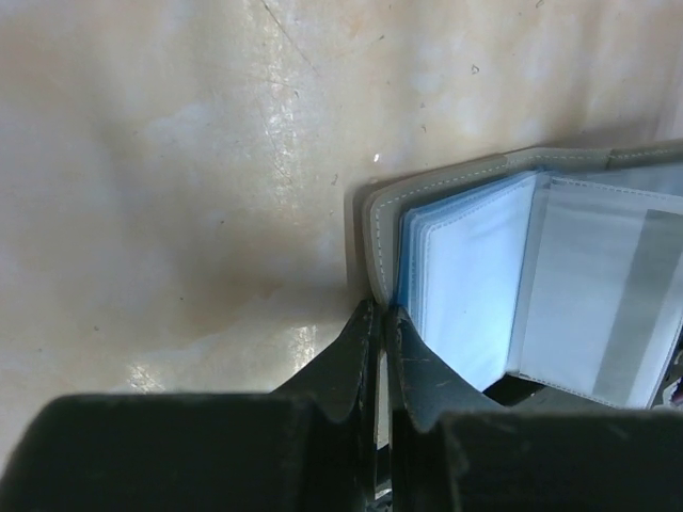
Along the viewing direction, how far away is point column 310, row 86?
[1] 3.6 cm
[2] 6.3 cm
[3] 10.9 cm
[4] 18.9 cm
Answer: 3
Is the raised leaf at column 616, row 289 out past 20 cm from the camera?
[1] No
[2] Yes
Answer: 1
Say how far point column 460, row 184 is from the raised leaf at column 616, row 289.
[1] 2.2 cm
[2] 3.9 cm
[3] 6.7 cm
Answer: 3
